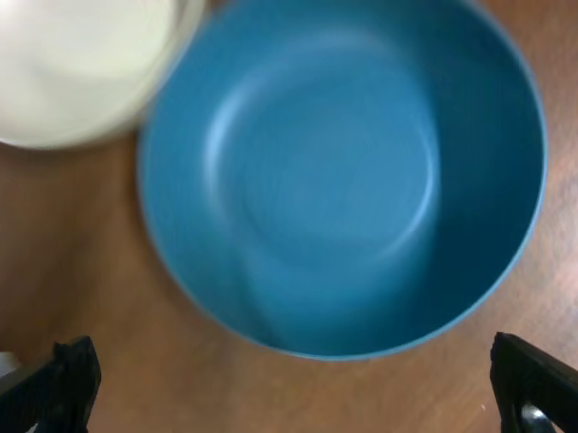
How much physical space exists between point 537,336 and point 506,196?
84 mm

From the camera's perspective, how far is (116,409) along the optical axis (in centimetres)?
25.2

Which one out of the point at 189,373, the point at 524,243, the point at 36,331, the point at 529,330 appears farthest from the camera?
the point at 36,331

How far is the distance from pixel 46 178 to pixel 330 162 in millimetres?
201

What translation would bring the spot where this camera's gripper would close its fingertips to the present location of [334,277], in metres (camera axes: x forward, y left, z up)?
(0.137, -0.028, -0.002)

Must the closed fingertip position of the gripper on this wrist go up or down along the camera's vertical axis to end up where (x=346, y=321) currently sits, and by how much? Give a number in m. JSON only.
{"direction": "down", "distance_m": 0.023}

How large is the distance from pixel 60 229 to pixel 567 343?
1.051 feet

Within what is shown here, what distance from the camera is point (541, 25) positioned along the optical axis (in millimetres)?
225

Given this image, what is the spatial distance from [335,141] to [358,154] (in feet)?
0.053

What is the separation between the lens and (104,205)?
0.264 m

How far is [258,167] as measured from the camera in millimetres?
246

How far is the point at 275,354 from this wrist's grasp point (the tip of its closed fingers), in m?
0.151

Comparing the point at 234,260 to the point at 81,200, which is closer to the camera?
the point at 234,260

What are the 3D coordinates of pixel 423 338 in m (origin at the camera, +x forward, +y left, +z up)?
(0.174, -0.060, -0.054)

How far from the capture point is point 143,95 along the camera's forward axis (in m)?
0.244

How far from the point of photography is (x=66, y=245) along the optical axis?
0.267 meters

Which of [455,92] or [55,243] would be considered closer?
[455,92]

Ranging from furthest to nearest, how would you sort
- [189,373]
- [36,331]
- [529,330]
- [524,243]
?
1. [36,331]
2. [189,373]
3. [529,330]
4. [524,243]

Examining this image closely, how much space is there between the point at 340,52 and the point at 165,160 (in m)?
0.125

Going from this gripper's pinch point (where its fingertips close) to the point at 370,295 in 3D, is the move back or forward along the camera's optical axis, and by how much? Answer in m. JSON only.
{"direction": "forward", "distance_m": 0.129}

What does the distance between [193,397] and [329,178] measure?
0.161m

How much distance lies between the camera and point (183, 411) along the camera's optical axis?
24.4cm

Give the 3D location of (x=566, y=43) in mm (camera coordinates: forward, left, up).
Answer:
(222, -158, 99)

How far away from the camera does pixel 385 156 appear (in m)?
0.234

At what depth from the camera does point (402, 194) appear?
23.0 cm

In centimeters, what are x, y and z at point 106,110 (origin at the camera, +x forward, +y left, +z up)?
(26.1, 12.3, 7.2)
